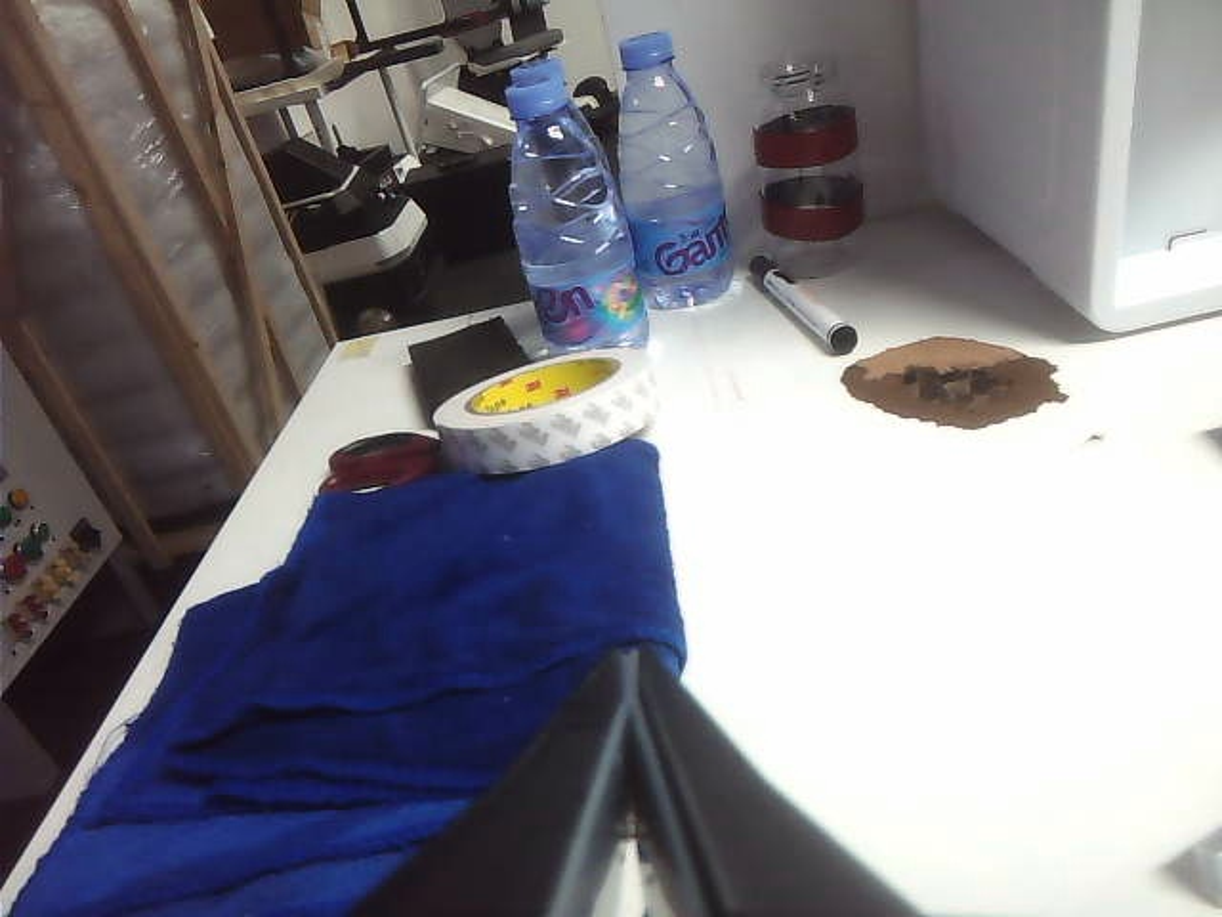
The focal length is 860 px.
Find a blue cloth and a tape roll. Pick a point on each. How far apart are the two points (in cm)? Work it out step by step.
Blue cloth: pixel (337, 705), depth ~ 31.2 cm
Tape roll: pixel (548, 411), depth ~ 41.3 cm
Offset in the image plane ~ 13.0 cm
Depth offset = 41.3 - 31.2 = 10.1 cm
Total distance = sqrt(offset in the image plane**2 + depth offset**2) = sqrt(13.0**2 + 10.1**2) = 16.5 cm
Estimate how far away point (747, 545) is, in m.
0.359
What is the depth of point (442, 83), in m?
4.234
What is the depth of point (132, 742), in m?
0.330
